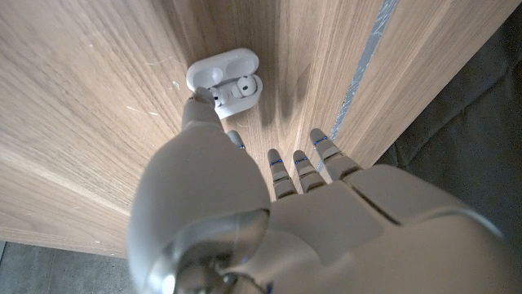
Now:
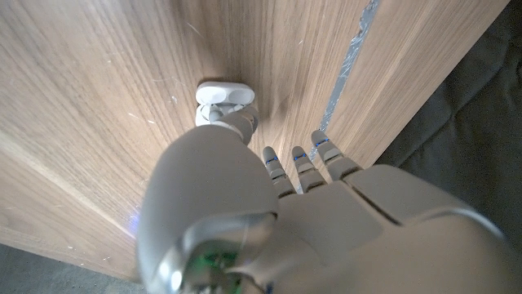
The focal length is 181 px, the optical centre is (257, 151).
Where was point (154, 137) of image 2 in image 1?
[160, 130]
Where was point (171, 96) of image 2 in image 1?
[172, 81]
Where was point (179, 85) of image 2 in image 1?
[179, 66]
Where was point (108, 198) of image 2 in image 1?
[123, 195]
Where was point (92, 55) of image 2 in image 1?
[69, 40]
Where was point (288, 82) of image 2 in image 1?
[308, 48]
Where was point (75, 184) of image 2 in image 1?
[87, 186]
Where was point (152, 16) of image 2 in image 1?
out of view
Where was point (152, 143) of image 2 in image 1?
[158, 136]
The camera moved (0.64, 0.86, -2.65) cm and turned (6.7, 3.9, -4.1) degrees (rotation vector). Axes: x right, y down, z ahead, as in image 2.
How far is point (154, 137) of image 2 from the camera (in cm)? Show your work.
Same point in image 1: (160, 130)
Lens distortion: small
Without the rotation = (160, 130) rotated by (-6.7, -3.9, 4.1) degrees = (146, 143)
Shift in x = 146 - 154 = -8 px, too small to triangulate
Depth ≈ 20.0 cm
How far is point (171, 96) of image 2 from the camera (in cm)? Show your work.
Same point in image 1: (172, 81)
Lens distortion: small, but non-square pixels can throw off triangulation
Depth ≈ 17.5 cm
